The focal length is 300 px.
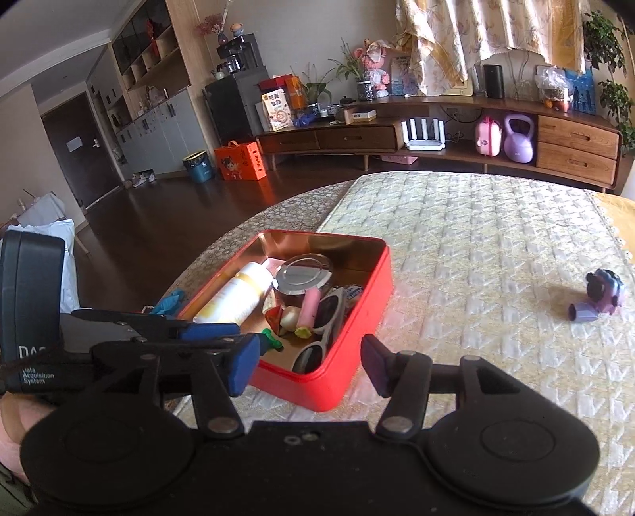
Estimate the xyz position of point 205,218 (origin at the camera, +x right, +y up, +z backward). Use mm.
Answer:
(-741, 365, -1968)

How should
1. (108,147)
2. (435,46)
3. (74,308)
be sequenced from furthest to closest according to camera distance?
(108,147), (435,46), (74,308)

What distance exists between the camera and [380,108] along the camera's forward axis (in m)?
1.630

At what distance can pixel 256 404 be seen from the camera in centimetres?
26.1

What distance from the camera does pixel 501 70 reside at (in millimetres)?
1119

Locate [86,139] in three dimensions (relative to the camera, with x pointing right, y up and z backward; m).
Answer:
(-3.881, 2.273, -3.615)

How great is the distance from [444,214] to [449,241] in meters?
0.074

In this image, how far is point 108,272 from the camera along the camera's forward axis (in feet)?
5.925

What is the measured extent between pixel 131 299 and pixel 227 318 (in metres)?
1.451

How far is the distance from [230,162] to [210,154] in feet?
1.524

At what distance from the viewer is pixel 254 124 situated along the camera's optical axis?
2125 millimetres

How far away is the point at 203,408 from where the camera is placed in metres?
0.061

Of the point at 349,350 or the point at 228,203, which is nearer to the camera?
the point at 349,350

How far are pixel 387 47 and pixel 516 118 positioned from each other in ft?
2.909

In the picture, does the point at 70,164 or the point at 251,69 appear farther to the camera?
the point at 70,164

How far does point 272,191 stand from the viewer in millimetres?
1997

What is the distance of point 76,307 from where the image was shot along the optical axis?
27.39 inches
